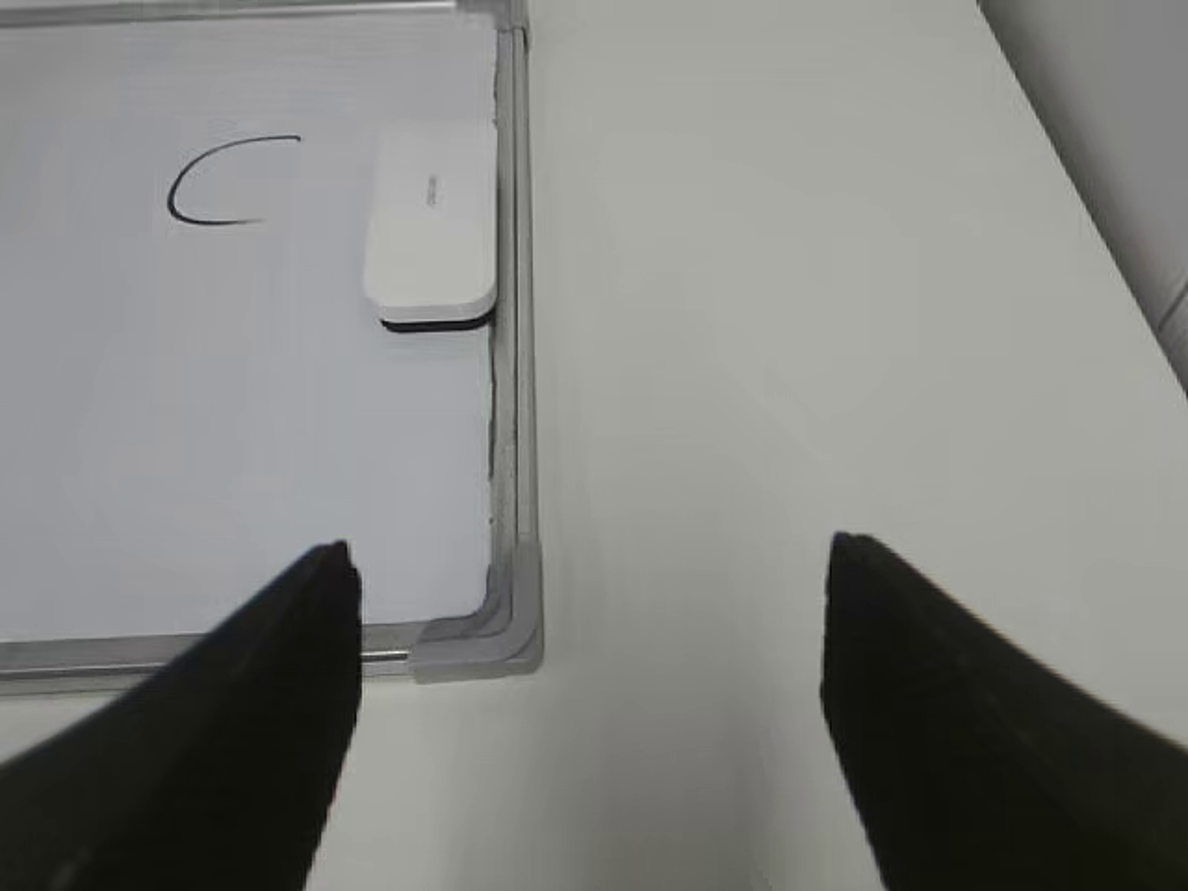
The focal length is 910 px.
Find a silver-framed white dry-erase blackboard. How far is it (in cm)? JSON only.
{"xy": [516, 279], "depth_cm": 44.7}
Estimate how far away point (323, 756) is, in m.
0.105
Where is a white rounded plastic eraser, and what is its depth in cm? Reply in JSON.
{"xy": [437, 218], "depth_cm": 43.3}
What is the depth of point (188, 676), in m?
0.084
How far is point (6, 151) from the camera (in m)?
0.505
